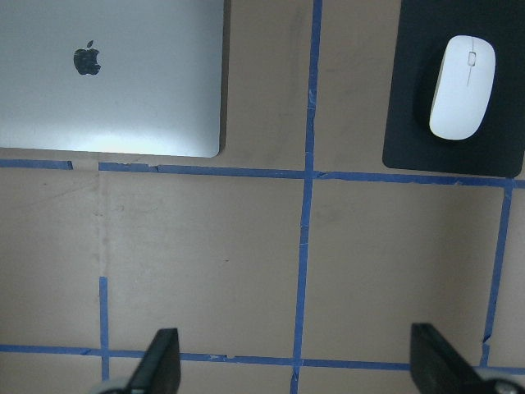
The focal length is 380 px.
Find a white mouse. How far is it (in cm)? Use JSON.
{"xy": [463, 86], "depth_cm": 41.1}
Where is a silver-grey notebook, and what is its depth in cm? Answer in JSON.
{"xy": [102, 75], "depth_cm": 43.2}
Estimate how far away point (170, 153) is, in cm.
44.4
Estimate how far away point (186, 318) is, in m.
0.482
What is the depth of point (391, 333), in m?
0.481
